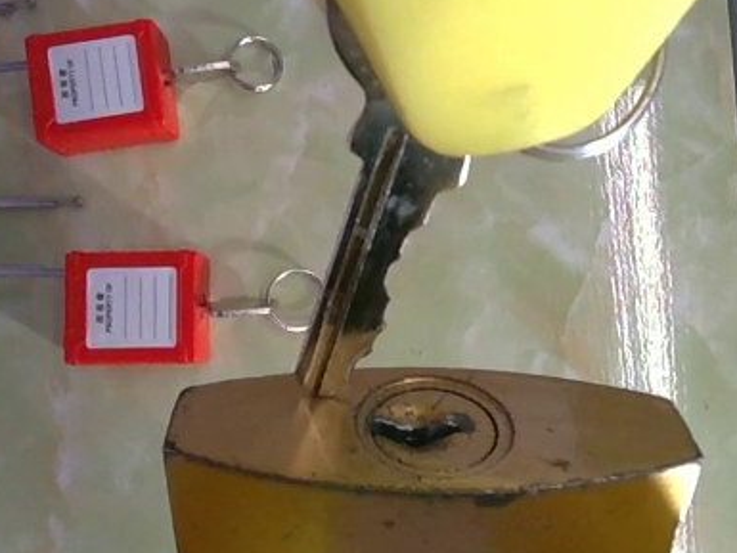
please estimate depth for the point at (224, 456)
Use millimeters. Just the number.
64
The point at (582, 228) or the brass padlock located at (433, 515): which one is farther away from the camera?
point at (582, 228)
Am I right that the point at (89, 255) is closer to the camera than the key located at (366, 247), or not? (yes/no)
No.
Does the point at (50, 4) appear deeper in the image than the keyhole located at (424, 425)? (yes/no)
Yes.
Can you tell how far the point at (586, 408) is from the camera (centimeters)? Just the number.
7.1
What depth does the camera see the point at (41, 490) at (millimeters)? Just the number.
270
